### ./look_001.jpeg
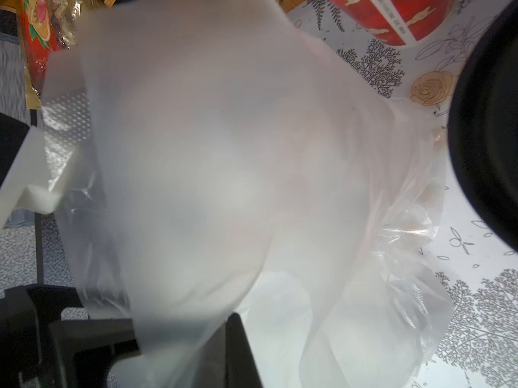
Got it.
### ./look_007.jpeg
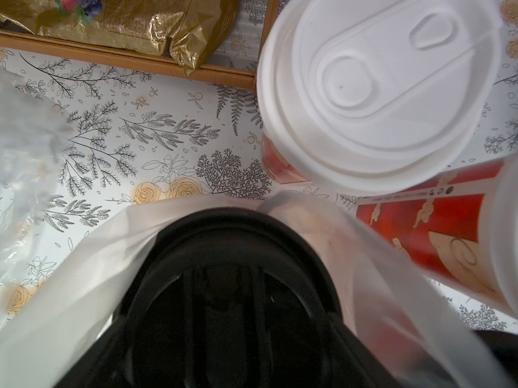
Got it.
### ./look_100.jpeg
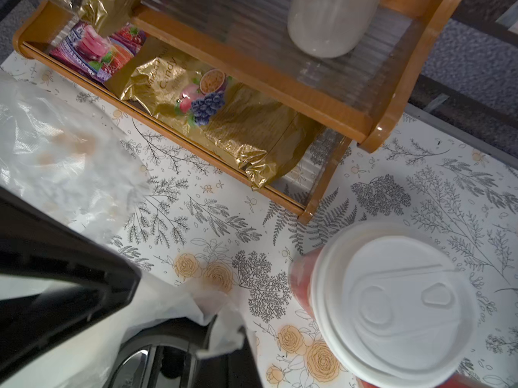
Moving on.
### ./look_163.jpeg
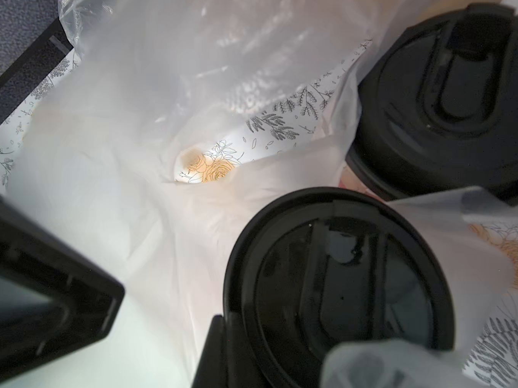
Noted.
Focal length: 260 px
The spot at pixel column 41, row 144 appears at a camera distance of 13.7 in.
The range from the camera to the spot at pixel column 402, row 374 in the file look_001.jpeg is 10.2 in.
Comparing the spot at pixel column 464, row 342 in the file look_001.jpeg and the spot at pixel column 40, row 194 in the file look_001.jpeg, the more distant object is the spot at pixel column 464, row 342 in the file look_001.jpeg.
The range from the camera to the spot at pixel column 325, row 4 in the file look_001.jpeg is 11.2 in.
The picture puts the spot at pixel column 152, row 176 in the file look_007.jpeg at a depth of 10.4 in.
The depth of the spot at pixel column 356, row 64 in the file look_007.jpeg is 3.9 in.
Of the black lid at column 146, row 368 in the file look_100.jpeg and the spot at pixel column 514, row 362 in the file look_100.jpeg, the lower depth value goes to the black lid at column 146, row 368 in the file look_100.jpeg.
